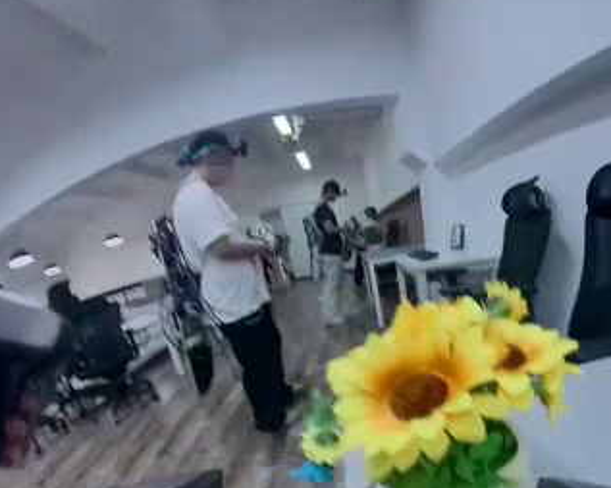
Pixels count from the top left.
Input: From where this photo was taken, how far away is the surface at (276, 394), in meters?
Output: Approximately 1.539m
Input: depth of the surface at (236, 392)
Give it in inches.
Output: Approximately 83.8in
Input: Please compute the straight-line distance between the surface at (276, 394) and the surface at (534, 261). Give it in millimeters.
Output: Approximately 1497mm
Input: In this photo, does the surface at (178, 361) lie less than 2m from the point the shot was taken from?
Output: No
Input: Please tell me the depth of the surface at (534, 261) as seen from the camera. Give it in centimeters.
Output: Approximately 97.4cm
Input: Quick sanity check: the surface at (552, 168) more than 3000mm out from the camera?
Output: No
